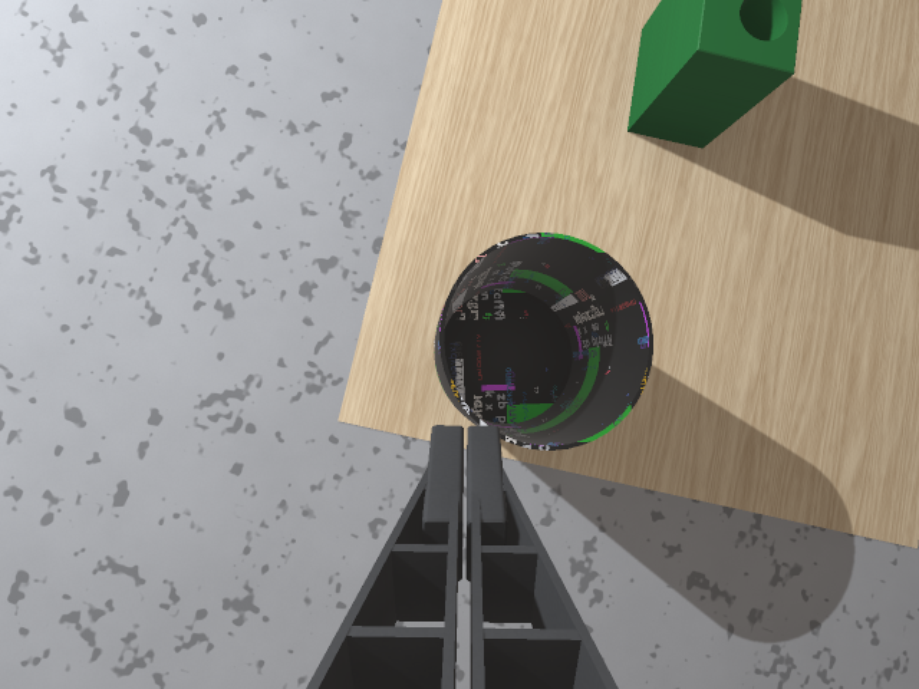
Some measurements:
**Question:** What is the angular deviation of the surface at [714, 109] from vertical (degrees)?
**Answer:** 0

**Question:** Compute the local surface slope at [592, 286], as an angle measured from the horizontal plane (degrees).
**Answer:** 89

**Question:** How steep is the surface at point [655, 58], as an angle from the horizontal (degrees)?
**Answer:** 90

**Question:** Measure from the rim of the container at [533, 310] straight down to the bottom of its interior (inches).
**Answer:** 3.2

